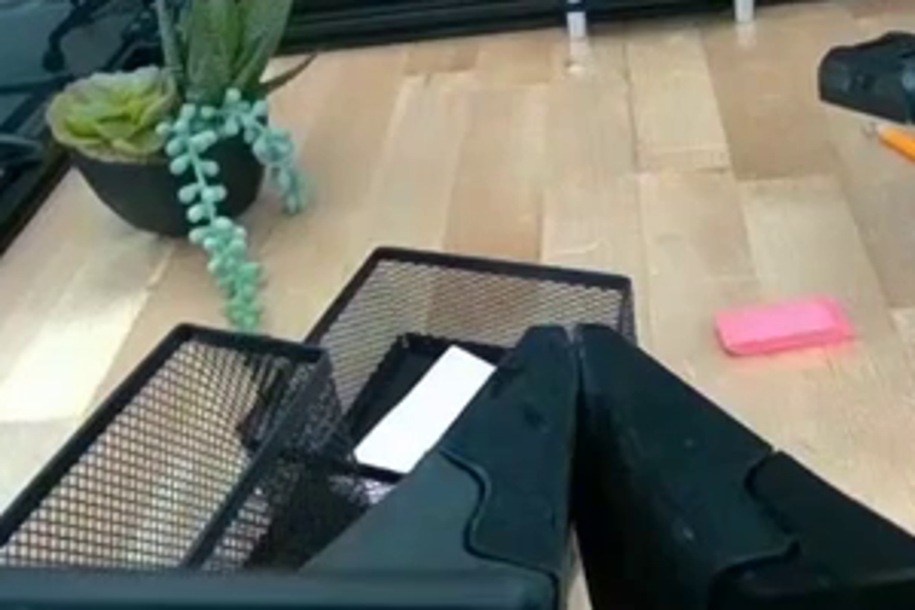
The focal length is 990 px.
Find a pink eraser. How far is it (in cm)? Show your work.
Position in the image: (791, 324)
Edge pixels: (721, 335), (845, 317)
Span in pixels = √((845 - 721)² + (335 - 317)²) = 125 px
Real span ≈ 4.8 cm
Depth = focal length × real span / span in pixels = 990 × 4.8 / 125 = 38.0 cm
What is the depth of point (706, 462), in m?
0.073
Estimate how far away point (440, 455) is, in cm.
7.5
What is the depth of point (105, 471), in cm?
25.7
